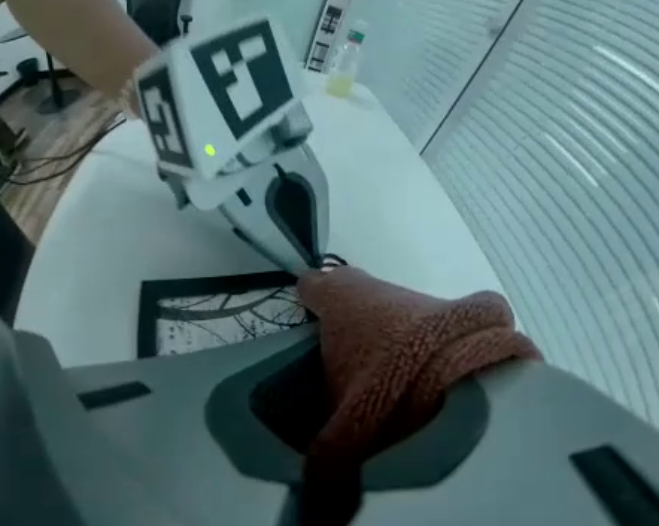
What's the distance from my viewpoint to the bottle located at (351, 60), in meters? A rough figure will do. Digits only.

0.41

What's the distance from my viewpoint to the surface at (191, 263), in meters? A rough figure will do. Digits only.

0.21

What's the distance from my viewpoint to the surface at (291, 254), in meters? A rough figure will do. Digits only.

0.18

